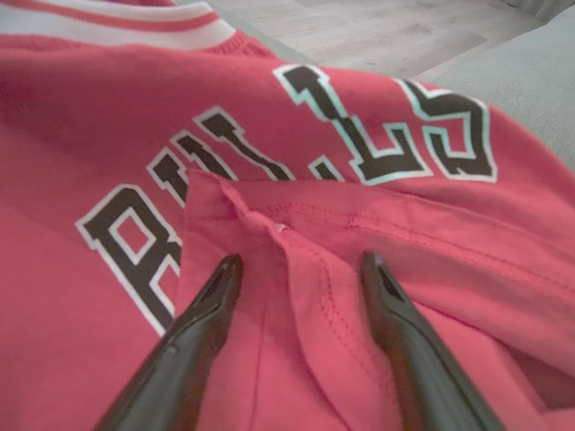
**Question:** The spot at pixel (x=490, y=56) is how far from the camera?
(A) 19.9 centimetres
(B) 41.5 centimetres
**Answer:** B

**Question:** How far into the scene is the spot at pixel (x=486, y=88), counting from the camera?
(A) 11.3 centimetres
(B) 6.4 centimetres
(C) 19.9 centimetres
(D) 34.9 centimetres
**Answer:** D

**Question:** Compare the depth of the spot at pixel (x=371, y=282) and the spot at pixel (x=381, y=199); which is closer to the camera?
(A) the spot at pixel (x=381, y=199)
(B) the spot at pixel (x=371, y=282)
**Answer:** B

